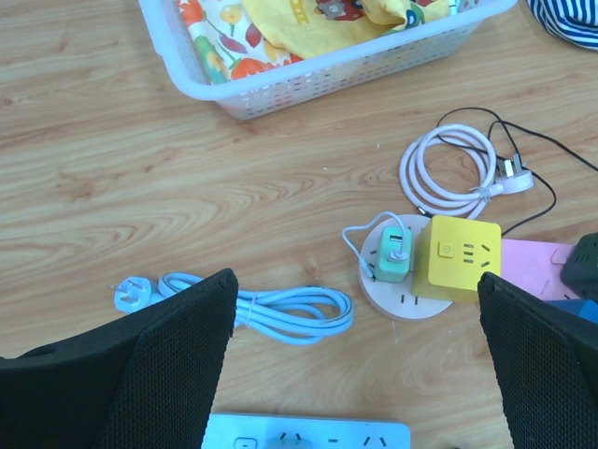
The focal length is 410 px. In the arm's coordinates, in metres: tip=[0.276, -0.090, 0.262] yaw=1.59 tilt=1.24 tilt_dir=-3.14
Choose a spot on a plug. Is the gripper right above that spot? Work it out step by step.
Plug: at (517, 178)
Going straight down, the gripper lands at: (347, 342)
Error right in the image ~ 0.166 m
Error up in the image ~ 0.159 m
Image right, in the arm's axes = (cos(yaw), sin(yaw)) = (cos(1.59), sin(1.59)) = (-0.019, 1.000)
Image up, in the arm's axes = (-sin(yaw), cos(yaw)) = (-1.000, -0.019)
Move = error right * image right + error up * image up = 0.166 * (-0.019, 1.000) + 0.159 * (-1.000, -0.019) = (-0.162, 0.163) m
Goal = tip + move = (0.276, -0.090) + (-0.162, 0.163) = (0.114, 0.073) m
Distance to move = sqrt((-0.162)**2 + 0.163**2) = 0.230 m
Lined up (within 0.02 m)? 0.230 >= 0.02, so no
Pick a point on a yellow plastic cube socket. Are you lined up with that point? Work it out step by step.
Yellow plastic cube socket: at (459, 242)
Going straight down, the gripper lands at: (347, 342)
Error right in the image ~ 0.087 m
Error up in the image ~ 0.071 m
Image right, in the arm's axes = (cos(yaw), sin(yaw)) = (cos(1.59), sin(1.59)) = (-0.019, 1.000)
Image up, in the arm's axes = (-sin(yaw), cos(yaw)) = (-1.000, -0.019)
Move = error right * image right + error up * image up = 0.087 * (-0.019, 1.000) + 0.071 * (-1.000, -0.019) = (-0.073, 0.086) m
Goal = tip + move = (0.276, -0.090) + (-0.073, 0.086) = (0.203, -0.004) m
Distance to move = sqrt((-0.073)**2 + 0.086**2) = 0.113 m
Lined up (within 0.02 m)? 0.113 >= 0.02, so no
